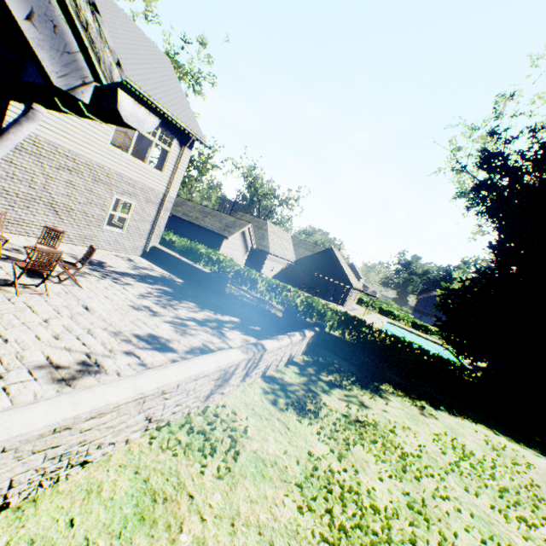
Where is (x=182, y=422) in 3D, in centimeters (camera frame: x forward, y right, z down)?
(414, -137, 227)

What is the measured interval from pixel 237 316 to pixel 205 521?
7.94 m

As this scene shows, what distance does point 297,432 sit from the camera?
505cm

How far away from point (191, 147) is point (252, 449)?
569 inches

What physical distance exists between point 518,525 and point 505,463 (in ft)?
10.1

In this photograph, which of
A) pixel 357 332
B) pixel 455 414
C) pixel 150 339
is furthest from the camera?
pixel 357 332

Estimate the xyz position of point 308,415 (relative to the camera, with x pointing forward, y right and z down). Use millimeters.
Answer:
(5816, 754, 3026)

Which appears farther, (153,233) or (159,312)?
(153,233)

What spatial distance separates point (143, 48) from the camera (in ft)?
45.5

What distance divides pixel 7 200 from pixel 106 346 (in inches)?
315

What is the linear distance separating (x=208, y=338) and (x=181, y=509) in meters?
4.75

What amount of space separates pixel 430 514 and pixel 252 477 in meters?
3.15

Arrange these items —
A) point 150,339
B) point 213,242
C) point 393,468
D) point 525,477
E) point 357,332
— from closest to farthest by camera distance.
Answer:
point 393,468 < point 150,339 < point 525,477 < point 357,332 < point 213,242

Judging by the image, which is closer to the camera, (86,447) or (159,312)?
(86,447)

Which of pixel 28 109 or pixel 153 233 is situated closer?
pixel 28 109

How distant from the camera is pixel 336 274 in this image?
42.5 m

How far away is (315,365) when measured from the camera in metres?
8.79

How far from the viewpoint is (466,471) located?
6.21 meters

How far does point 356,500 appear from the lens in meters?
4.00

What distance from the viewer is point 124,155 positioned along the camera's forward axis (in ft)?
38.7

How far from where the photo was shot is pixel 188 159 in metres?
14.6

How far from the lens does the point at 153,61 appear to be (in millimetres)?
14156

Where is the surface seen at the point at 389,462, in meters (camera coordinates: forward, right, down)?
(5.35, 2.28, 3.72)
